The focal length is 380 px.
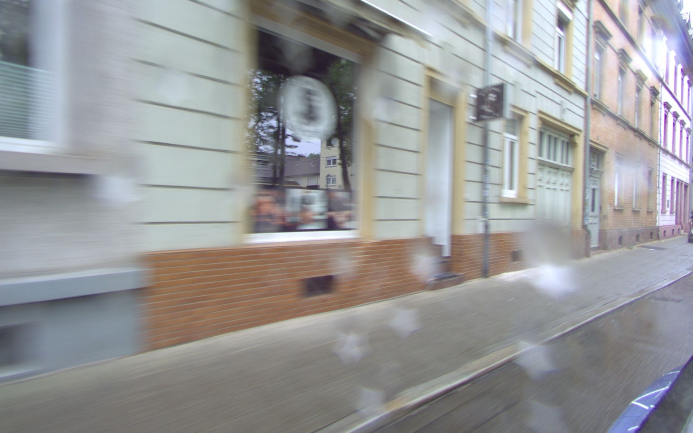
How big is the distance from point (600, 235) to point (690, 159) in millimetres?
18957

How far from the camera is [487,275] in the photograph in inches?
296

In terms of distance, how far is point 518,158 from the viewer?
29.6ft

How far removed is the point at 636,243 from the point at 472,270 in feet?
42.6

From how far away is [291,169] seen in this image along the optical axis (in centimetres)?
1039

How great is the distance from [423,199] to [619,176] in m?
11.9

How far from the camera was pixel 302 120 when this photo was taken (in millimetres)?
4805

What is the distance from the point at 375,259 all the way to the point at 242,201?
214 cm

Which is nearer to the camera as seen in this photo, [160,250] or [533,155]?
[160,250]

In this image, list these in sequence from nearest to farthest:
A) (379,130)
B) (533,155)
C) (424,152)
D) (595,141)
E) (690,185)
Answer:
(379,130)
(424,152)
(533,155)
(595,141)
(690,185)

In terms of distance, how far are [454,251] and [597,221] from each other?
30.7 ft

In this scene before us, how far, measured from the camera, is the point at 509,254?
8.23m

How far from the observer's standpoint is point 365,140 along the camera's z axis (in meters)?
5.43

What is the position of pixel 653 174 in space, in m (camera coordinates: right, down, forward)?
(15.10, -1.98, 19.20)

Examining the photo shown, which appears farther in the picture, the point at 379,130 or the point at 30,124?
the point at 379,130

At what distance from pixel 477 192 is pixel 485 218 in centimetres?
52

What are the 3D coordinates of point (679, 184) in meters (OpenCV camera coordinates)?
(20.07, -1.89, 23.62)

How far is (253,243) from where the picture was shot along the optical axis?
4267mm

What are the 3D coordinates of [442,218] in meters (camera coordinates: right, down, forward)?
(1.84, 0.04, 7.38)

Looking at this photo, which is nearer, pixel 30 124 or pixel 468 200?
pixel 30 124

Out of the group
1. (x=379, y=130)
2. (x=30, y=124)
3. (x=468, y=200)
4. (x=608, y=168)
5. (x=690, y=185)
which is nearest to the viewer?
(x=30, y=124)

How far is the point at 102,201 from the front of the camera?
318 centimetres

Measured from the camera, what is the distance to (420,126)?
619cm
